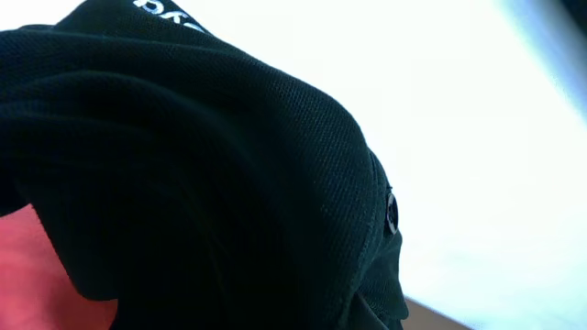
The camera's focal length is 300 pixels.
How far away does point x=274, y=15 sit from the point where this was shot? Answer in inches. A rough figure will do. -> Roughly 9 inches.
Seen from the camera, which is farther off, point x=547, y=49 or point x=466, y=165? -> Point x=466, y=165 lies farther out.
Tell me how far into the scene point x=556, y=48 sits, measured from the camera. Answer in inches. A rough figure will do. -> Maybe 9 inches.
